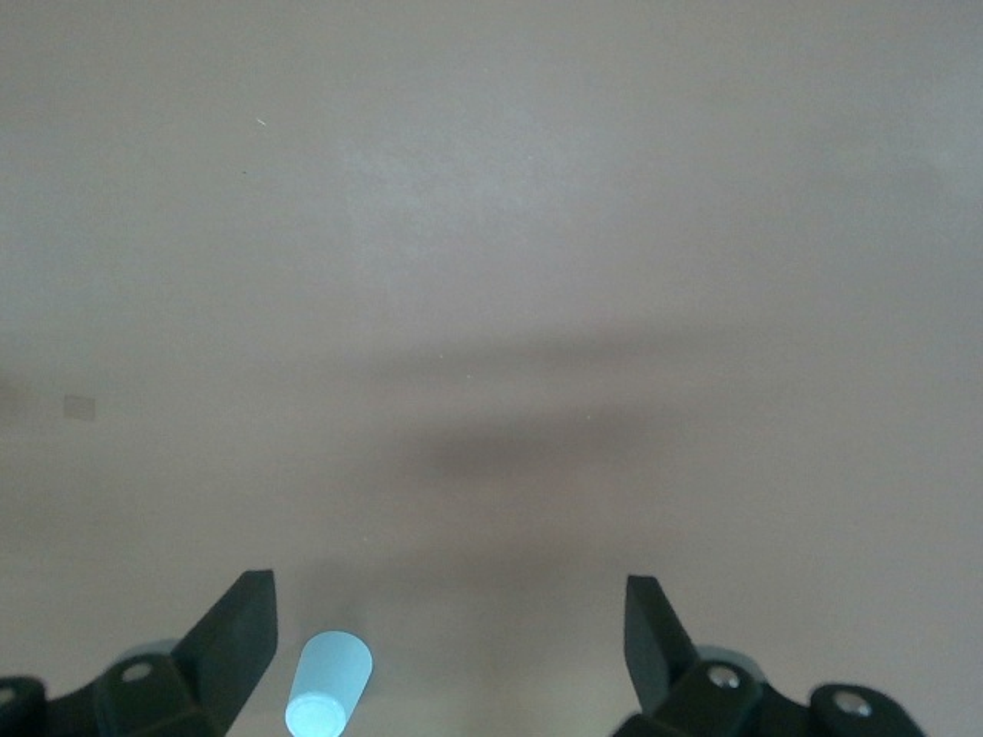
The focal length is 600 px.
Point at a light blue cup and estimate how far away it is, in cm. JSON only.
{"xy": [327, 685], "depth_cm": 54.9}
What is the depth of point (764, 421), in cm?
58.5
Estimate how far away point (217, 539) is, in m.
0.600
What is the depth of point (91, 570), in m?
0.604
